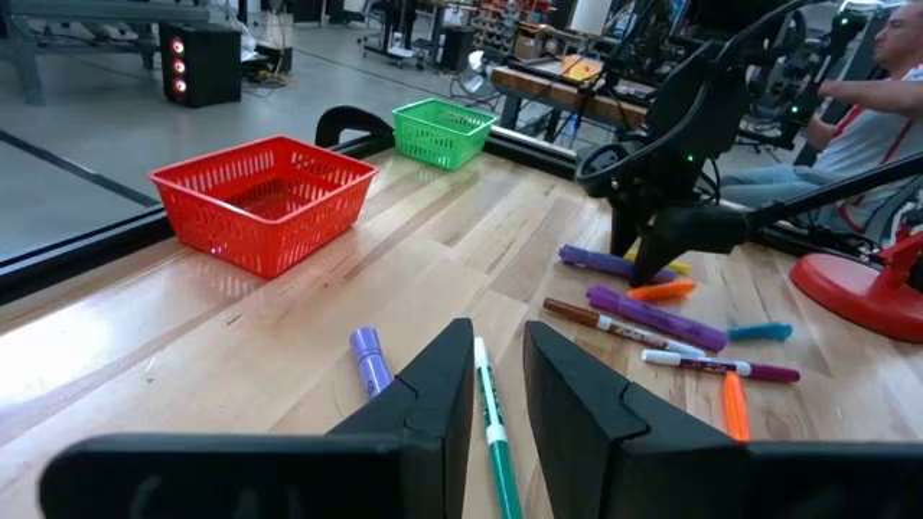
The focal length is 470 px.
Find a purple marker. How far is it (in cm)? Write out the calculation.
Pixel: (645, 315)
Edge pixels: (587, 291), (726, 345)
Size in the image = √((726 − 587)² + (345 − 291)²) = 149 px
Actual size ≈ 12.8 cm
Distance from the camera = focal length × actual size / size in the image = 470 × 12.8 / 149 = 40.4 cm
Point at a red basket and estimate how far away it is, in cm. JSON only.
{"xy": [261, 199], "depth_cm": 44.5}
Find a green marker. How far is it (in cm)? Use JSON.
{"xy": [505, 477], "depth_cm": 23.7}
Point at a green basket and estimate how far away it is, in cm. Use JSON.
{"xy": [440, 129], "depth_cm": 62.6}
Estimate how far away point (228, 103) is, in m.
3.533
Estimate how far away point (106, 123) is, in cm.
276.3
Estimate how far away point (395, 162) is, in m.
0.636
